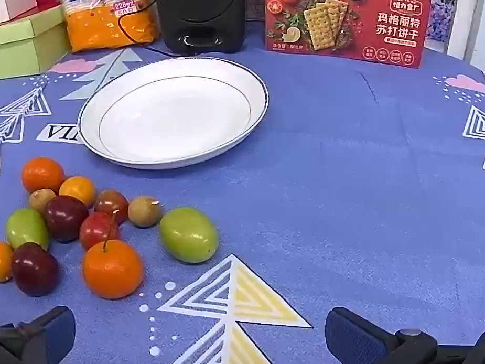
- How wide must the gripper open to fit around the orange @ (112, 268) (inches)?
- 1.6 in
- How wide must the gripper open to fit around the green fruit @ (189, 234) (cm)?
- 4.4 cm
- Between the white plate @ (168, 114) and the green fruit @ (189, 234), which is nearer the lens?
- The green fruit
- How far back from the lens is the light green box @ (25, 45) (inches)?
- 20.0 in
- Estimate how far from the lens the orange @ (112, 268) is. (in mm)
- 242 mm
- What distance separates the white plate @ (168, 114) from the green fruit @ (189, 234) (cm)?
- 20.4 cm
